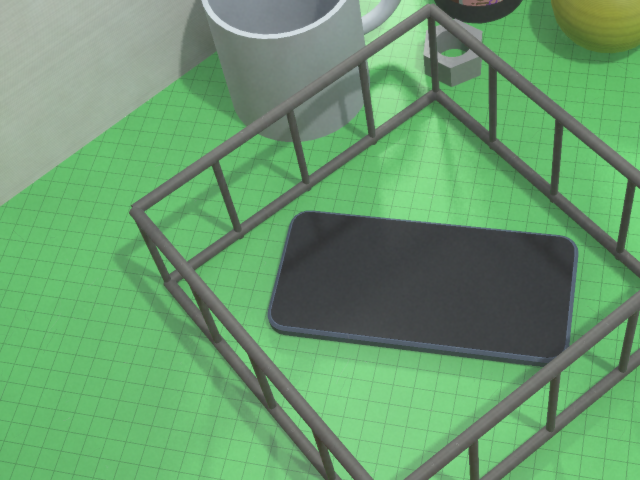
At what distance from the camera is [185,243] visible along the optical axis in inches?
24.75

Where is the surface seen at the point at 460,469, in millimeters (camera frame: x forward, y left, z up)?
(541, -66, -107)

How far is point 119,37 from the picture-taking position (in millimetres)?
638

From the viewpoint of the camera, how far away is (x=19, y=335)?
2.004 ft

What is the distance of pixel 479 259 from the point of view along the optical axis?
1.937 ft

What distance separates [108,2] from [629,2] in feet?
0.908

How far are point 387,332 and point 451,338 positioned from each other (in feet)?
0.104

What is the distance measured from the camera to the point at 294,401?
0.488 meters

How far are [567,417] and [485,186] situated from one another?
5.57 inches

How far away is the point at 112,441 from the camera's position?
22.50 inches

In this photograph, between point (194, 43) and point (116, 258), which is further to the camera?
point (194, 43)

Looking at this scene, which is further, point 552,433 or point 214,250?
point 214,250

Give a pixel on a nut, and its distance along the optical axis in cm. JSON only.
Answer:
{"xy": [457, 65], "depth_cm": 64.9}

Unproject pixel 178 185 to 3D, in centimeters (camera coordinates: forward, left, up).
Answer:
(55.8, 6.8, 2.6)

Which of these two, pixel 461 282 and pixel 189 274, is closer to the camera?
pixel 189 274

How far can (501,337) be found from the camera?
1.856 feet

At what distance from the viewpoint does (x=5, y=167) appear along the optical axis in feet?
2.105

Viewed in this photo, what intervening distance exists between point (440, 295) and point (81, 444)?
0.193 meters
